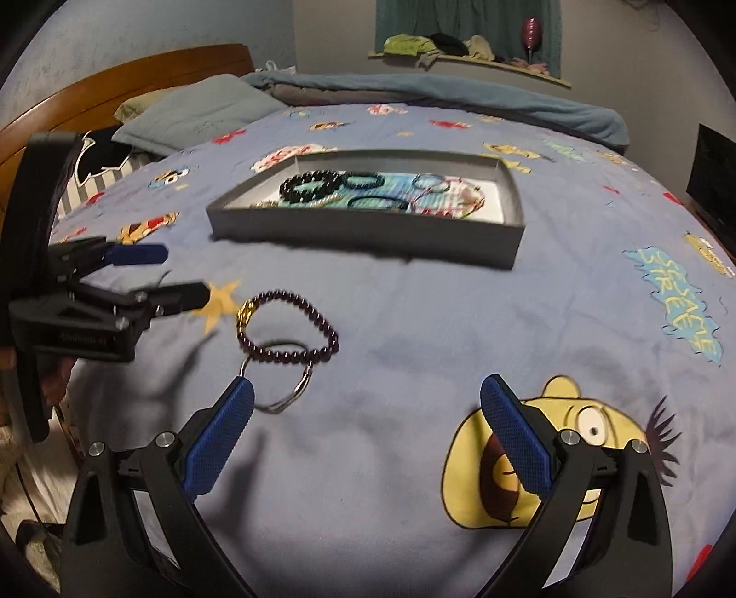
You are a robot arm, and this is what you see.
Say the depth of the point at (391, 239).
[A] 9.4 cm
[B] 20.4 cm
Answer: B
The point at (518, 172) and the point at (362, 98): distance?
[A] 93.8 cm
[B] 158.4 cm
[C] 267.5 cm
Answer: A
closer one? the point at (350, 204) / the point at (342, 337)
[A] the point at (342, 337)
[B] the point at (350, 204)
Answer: A
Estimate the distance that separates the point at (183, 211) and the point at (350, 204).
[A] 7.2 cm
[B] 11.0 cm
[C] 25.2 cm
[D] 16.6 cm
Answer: C
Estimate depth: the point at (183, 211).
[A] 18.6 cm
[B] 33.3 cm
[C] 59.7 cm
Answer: B
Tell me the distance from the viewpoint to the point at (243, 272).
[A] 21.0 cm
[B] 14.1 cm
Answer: A
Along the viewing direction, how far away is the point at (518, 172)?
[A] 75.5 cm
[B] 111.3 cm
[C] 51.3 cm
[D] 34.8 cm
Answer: D
